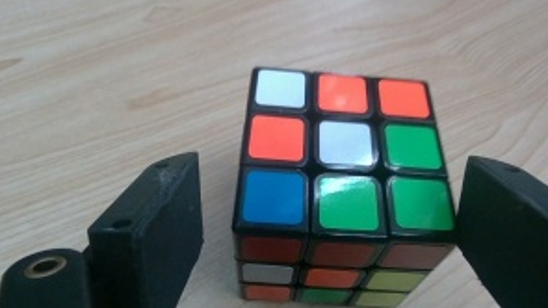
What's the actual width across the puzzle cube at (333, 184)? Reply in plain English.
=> Close to 5 cm.
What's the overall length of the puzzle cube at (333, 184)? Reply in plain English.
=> Looks like 7 cm.
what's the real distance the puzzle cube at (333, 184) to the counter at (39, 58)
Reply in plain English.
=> Straight line: 17 cm.
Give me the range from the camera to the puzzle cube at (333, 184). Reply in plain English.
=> 10 cm or so.
